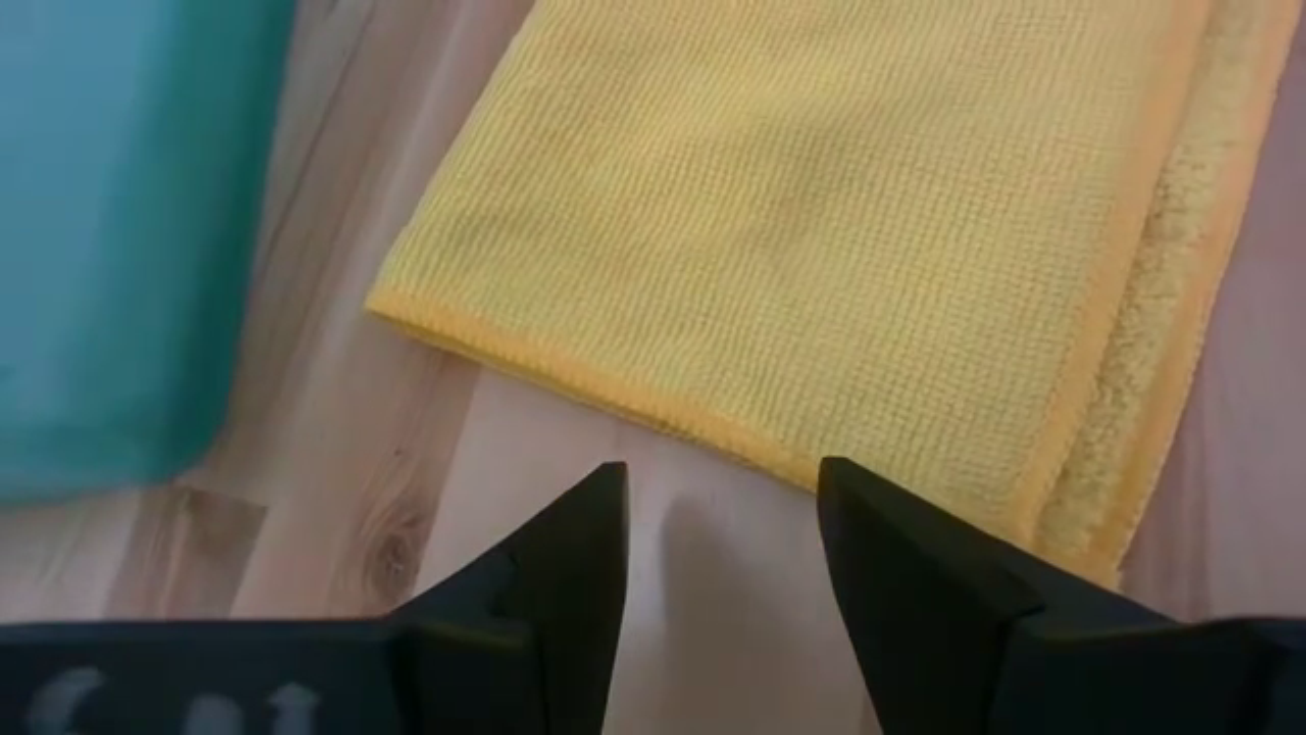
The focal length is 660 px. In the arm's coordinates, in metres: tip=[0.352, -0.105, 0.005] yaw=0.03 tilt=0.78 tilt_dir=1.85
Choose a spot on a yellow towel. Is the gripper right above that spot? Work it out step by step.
Yellow towel: at (778, 225)
Where the gripper would land: (731, 504)
Offset right in the image: about 0.013 m
Offset up in the image: about 0.054 m
Image right, in the arm's axes = (cos(yaw), sin(yaw)) = (cos(0.03), sin(0.03)) = (1.000, 0.030)
Image up, in the arm's axes = (-sin(yaw), cos(yaw)) = (-0.030, 1.000)
Move = offset right * image right + offset up * image up = 0.013 * (1.000, 0.030) + 0.054 * (-0.030, 1.000) = (0.011, 0.054) m
Goal = tip + move = (0.352, -0.105) + (0.011, 0.054) = (0.363, -0.051) m
Length of the move = sqrt(0.011^2 + 0.054^2) = 0.055 m
Lined up (within 0.02 m)? 0.055 >= 0.02, so no
